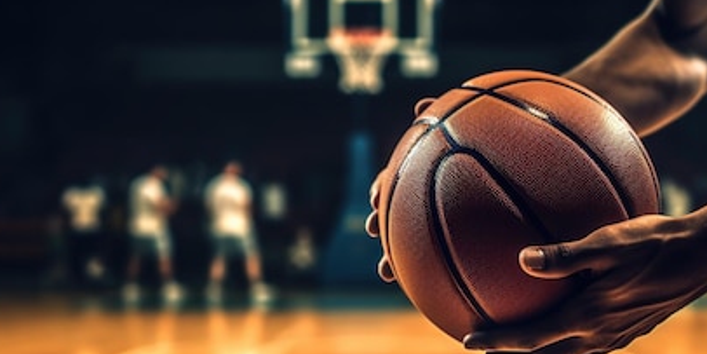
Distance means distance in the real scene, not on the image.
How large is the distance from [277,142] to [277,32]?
220 centimetres

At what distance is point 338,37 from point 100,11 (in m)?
7.13

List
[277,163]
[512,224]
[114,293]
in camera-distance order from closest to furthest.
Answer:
[512,224] < [114,293] < [277,163]

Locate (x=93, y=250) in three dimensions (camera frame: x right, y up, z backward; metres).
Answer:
(-2.93, -0.83, -10.39)

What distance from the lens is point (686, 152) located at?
15123 millimetres

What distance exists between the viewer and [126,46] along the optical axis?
52.4 ft

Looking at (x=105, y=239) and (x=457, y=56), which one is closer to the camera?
(x=105, y=239)

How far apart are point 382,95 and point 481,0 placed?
248 centimetres

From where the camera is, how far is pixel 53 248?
36.2 feet

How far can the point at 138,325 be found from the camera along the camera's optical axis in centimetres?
659

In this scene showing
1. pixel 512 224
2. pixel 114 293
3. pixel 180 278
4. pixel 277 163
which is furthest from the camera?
pixel 277 163

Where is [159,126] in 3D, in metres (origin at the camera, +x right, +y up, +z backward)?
(-3.25, 0.84, -15.45)

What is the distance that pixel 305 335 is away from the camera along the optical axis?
19.5 feet

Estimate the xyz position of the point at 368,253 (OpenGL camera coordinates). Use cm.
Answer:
(15, -77, -924)

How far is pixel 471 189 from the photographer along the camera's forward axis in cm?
98

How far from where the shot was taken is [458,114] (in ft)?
3.50

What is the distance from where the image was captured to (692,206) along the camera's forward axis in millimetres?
11393

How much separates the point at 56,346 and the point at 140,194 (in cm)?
294

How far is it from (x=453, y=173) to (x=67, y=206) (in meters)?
9.65

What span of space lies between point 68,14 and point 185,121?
257 centimetres

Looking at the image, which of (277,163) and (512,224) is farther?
(277,163)

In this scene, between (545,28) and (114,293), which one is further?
(545,28)

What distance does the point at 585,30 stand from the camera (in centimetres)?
1585
